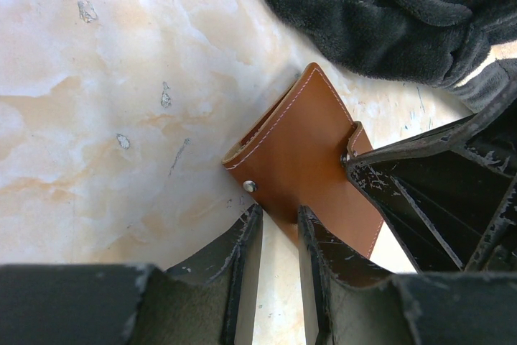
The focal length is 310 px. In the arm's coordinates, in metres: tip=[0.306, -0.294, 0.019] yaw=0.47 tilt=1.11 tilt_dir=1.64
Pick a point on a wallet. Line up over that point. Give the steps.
Wallet: pixel (286, 158)
Spot straight below the gripper: (277, 212)
Offset right in the picture ~ 0.000 m
Offset up in the picture ~ 0.026 m
Picture right, in the arm's axes = (cos(yaw), sin(yaw)) = (cos(0.47), sin(0.47)) = (0.892, 0.453)
Picture up, in the arm's axes = (-sin(yaw), cos(yaw)) = (-0.453, 0.892)
Move = offset right * picture right + offset up * picture up = 0.000 * (0.892, 0.453) + 0.026 * (-0.453, 0.892) = (-0.012, 0.023) m
Target = tip + move = (0.306, -0.294) + (-0.012, 0.023) = (0.294, -0.271) m
Length of the move = sqrt((-0.012)**2 + 0.023**2) = 0.026 m
Already lined up (within 0.02 m)? 0.026 >= 0.02, so no
